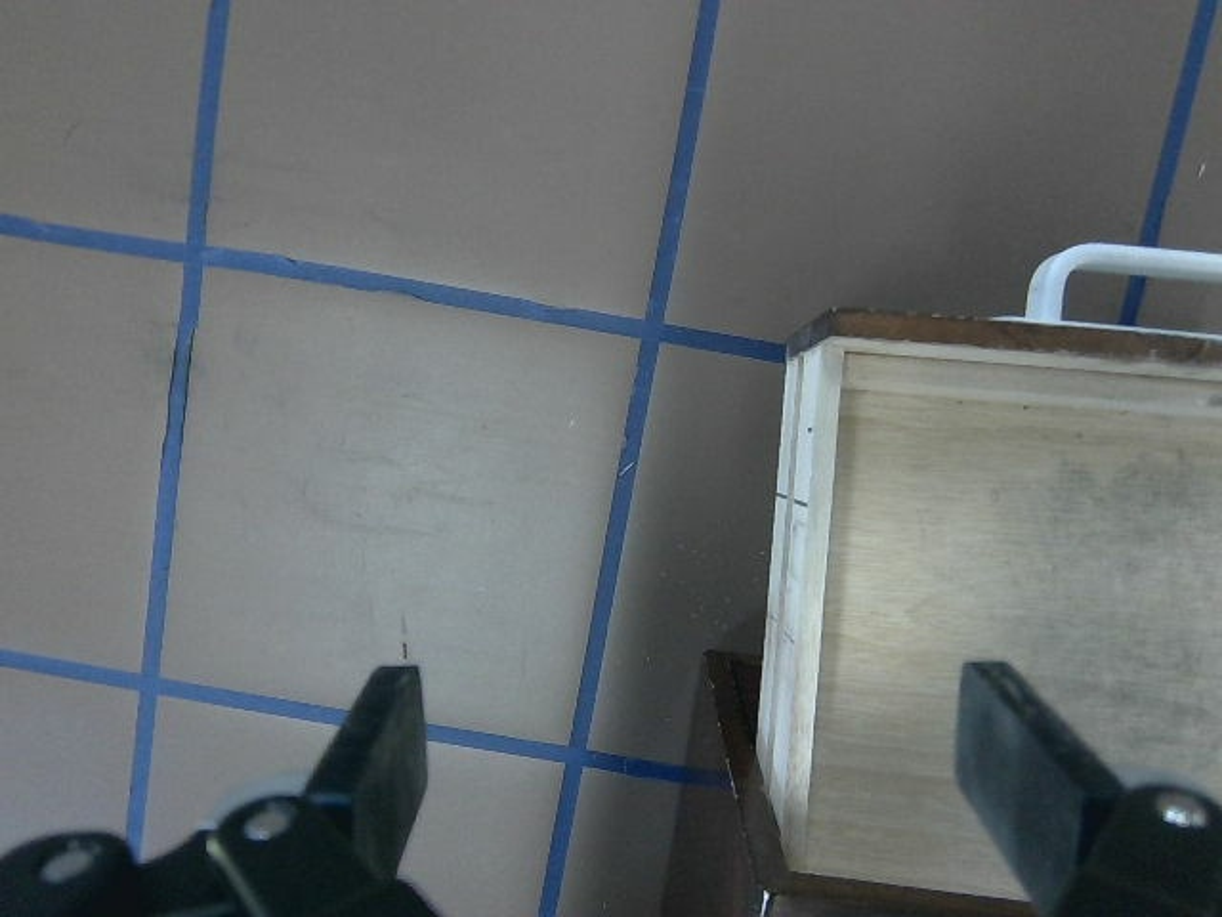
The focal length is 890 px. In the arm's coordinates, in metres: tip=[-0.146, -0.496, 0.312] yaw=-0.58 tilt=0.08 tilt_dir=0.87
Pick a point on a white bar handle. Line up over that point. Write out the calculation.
White bar handle: pixel (1096, 256)
Where the gripper would land: (657, 453)
Offset right in the image: about 0.177 m
Offset up in the image: about 0.089 m
Image right, in the arm's axes = (cos(yaw), sin(yaw)) = (cos(-0.58), sin(-0.58)) = (0.836, -0.548)
Image up, in the arm's axes = (-sin(yaw), cos(yaw)) = (0.548, 0.836)
Move = offset right * image right + offset up * image up = 0.177 * (0.836, -0.548) + 0.089 * (0.548, 0.836) = (0.197, -0.023) m
Goal = tip + move = (-0.146, -0.496) + (0.197, -0.023) = (0.051, -0.519) m
Length of the move = sqrt(0.197^2 + (-0.023)^2) = 0.198 m
Lined up before the move (within 0.02 m)? 0.198 >= 0.02, so no
